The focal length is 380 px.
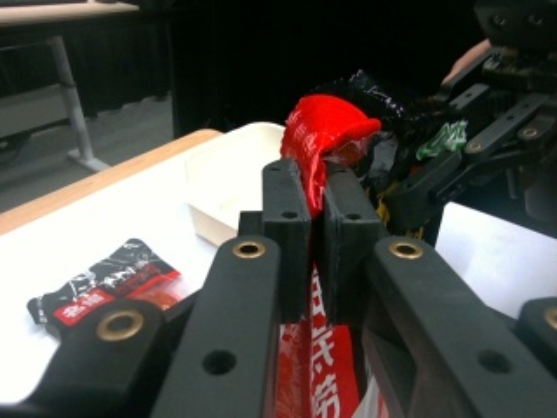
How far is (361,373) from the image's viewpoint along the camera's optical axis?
0.11 metres

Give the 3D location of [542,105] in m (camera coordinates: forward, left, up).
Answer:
(0.177, -0.125, 0.049)

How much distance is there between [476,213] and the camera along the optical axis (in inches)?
19.14

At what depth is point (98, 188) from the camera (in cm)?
51.0

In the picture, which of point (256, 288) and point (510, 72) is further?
point (510, 72)

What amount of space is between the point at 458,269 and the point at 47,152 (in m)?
2.14

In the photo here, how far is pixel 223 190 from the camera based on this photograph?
1.443 ft

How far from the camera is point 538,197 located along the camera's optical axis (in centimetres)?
25.0

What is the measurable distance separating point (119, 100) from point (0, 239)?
225.1 cm

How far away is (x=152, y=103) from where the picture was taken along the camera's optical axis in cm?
260.4

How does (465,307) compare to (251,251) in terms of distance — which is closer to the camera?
(465,307)

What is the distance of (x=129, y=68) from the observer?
2.38 meters

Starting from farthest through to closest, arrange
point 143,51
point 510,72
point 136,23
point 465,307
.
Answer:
point 143,51 > point 136,23 > point 510,72 > point 465,307

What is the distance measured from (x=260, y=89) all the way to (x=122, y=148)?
98.0 cm

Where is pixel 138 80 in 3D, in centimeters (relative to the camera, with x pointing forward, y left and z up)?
(245.9, 91.3, 83.4)

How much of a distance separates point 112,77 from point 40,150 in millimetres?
643

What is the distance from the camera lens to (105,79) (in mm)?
2284
